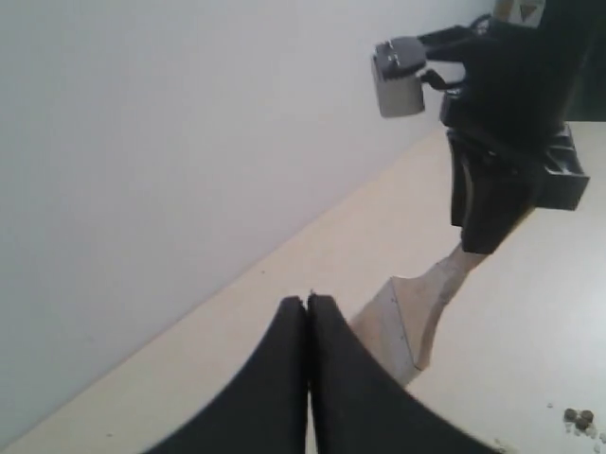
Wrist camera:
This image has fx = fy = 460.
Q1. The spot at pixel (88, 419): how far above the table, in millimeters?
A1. 0 millimeters.

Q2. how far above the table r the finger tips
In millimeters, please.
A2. 229 millimeters.

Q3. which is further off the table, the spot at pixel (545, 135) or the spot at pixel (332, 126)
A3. The spot at pixel (545, 135).

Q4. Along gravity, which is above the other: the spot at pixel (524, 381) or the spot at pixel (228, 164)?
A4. The spot at pixel (228, 164).

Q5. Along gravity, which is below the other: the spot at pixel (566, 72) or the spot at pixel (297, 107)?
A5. The spot at pixel (297, 107).

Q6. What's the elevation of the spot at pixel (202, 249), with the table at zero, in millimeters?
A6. 67 millimeters.

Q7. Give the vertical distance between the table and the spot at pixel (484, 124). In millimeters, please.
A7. 229 millimeters.

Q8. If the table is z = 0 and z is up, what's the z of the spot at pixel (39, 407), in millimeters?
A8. 16 millimeters.

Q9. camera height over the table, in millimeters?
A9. 306 millimeters.

